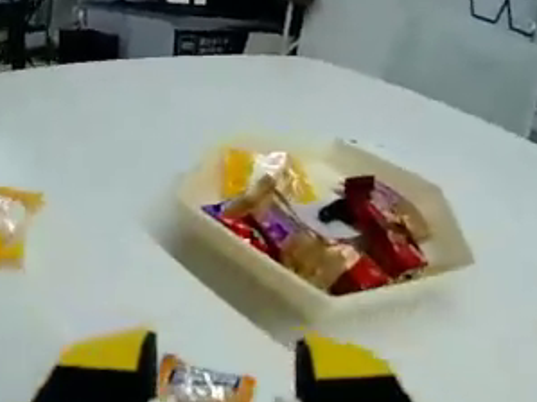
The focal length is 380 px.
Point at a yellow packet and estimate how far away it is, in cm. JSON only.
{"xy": [241, 166], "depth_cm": 28.6}
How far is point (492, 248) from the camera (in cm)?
26.8
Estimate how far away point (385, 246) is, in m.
0.220
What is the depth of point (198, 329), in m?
0.173
